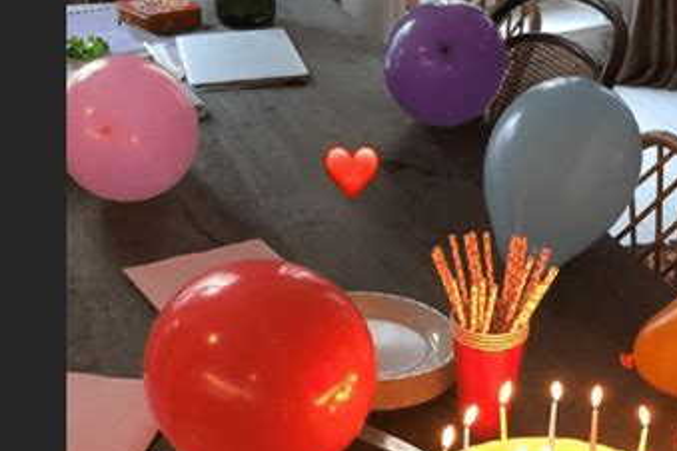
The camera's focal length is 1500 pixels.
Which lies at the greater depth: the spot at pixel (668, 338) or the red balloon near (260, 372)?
The spot at pixel (668, 338).
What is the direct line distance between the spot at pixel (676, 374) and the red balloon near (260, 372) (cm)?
43 centimetres.
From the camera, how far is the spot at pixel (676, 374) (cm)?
146 centimetres.
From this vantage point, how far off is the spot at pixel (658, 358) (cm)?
147 centimetres.
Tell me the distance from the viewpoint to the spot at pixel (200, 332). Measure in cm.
126 centimetres.
